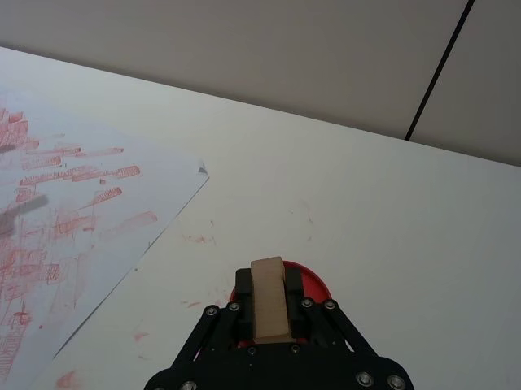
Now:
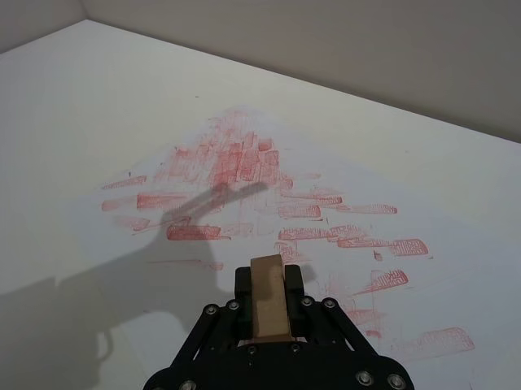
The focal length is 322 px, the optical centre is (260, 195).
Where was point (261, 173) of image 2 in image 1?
[9, 140]
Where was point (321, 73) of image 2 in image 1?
[84, 59]
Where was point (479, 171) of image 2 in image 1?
[189, 119]
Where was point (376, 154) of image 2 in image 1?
[114, 115]
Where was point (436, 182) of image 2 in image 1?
[155, 128]
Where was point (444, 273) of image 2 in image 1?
[149, 183]
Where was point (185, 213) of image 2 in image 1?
out of view
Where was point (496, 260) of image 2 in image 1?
[185, 170]
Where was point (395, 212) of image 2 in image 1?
[121, 151]
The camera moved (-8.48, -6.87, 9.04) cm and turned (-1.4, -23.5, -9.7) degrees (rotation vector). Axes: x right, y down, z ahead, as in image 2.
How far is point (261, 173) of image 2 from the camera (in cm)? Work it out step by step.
In image 1: (9, 140)
Lens distortion: small
With the camera's turn undone = (9, 140) rotated by (1.4, 23.5, 9.7) degrees = (186, 118)
Shift in x = 186 - 261 = -75 px
Pixels from centre = 186 - 260 = -74 px
Depth = (focal length × move right - pixels from centre × move ahead) / shift = (322 × (-8.48) - (-74) × 9.04) / (-75) = (-2730.56 - (-668.96)) / (-75) = -2061.6 / (-75) = 27.5 cm
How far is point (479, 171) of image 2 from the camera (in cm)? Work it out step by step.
In image 1: (189, 119)
Lens distortion: small
With the camera's turn undone = (189, 119) rotated by (1.4, 23.5, 9.7) degrees = (337, 111)
Shift in x = 337 - 479 = -142 px
Pixels from centre = 337 - 260 = 77 px
Depth = (focal length × move right - pixels from centre × move ahead) / shift = (322 × (-8.48) - 77 × 9.04) / (-142) = (-2730.56 - 696.08) / (-142) = -3426.64 / (-142) = 24.1 cm
